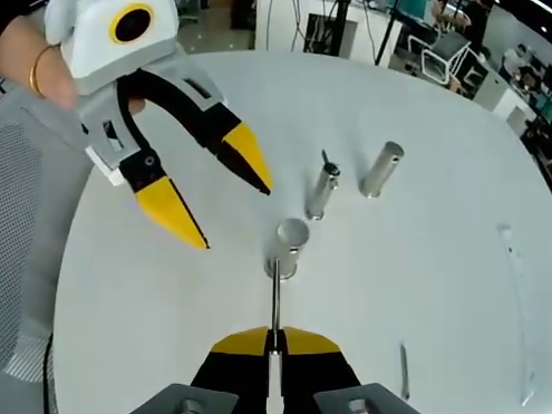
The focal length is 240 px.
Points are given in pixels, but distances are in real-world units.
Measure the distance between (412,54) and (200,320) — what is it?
2564 mm

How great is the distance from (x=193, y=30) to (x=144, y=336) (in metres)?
3.776

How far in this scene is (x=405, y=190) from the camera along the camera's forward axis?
0.824ft

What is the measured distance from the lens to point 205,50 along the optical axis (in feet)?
6.894

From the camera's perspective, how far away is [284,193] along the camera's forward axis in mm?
230

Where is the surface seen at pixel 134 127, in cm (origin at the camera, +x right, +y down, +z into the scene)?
(-8.2, -4.8, 11.6)

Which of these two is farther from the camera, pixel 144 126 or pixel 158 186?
pixel 144 126

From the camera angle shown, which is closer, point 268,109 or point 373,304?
point 373,304

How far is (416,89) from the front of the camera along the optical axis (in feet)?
1.411

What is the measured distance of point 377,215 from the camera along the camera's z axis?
0.227 meters

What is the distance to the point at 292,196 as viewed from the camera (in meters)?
0.228

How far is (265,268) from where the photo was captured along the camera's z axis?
0.188m

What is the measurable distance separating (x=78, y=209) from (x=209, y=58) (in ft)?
1.221

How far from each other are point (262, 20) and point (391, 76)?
159.1cm

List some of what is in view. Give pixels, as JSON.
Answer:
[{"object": "cotter pin", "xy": [274, 298]}]

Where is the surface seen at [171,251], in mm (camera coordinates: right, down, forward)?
(-90, 38, 187)

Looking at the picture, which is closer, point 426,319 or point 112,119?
point 112,119

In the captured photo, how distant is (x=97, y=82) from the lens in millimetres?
97
